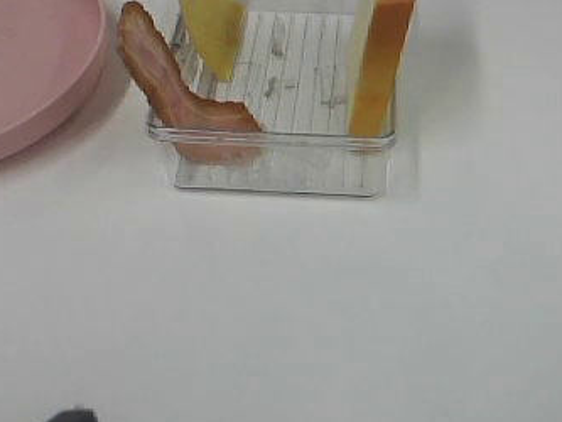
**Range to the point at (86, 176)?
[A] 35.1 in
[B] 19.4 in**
B

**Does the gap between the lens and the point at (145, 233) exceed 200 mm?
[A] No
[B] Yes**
B

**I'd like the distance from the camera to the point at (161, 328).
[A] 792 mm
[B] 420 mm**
B

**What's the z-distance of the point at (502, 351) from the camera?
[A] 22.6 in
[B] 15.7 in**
B

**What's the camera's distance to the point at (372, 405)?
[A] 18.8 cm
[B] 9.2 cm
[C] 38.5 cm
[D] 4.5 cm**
C

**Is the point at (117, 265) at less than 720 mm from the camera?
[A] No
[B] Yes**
B

